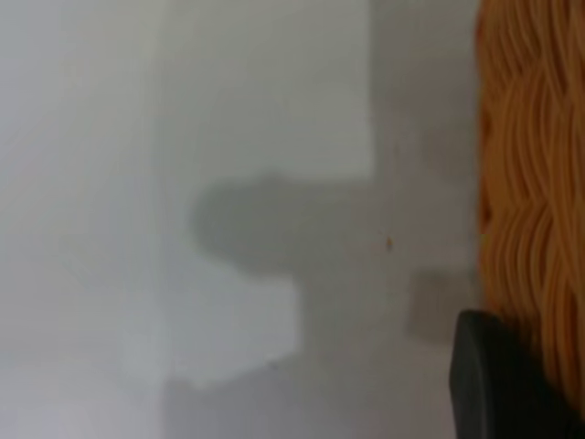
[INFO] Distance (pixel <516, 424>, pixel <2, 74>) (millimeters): 205
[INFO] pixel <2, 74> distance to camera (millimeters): 206
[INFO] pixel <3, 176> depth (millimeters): 202
